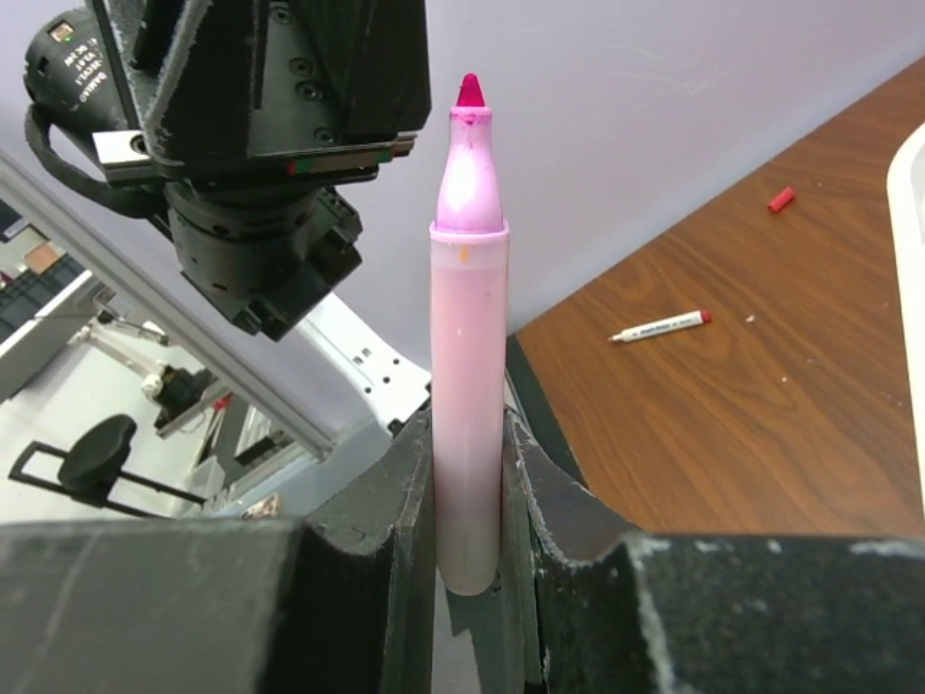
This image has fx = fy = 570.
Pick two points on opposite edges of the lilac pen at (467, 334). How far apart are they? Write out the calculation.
Physical size ≈ 1.4 cm
Edges: (431, 334), (505, 334)
Apparent size = 505 - 431 = 74 px
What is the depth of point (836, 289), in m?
0.514
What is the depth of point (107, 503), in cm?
190.2
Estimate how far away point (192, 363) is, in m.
1.543
